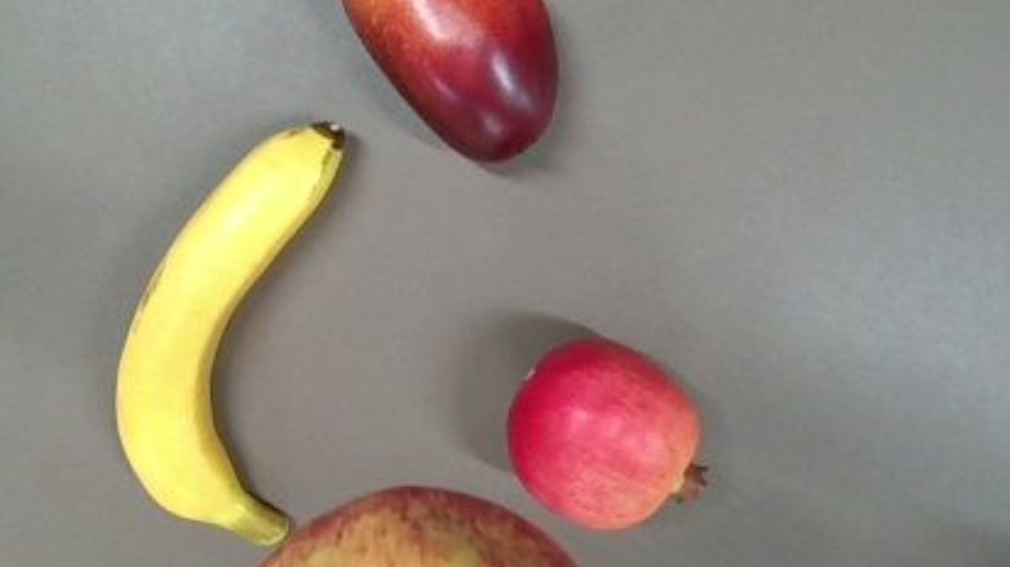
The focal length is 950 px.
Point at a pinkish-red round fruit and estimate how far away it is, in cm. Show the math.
Position in the image: (602, 426)
Edge pixels: (558, 347), (645, 519)
Size in pixels = sqrt((645 - 558)^2 + (519 - 347)^2) = 193 px
Real size ≈ 7.8 cm
Distance from the camera = focal length * real size / size in pixels = 950 * 7.8 / 193 = 38.4 cm
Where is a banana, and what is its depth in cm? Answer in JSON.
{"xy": [238, 230], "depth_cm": 38.7}
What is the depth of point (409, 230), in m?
0.423
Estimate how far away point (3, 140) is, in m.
0.416
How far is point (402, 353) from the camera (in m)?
0.433
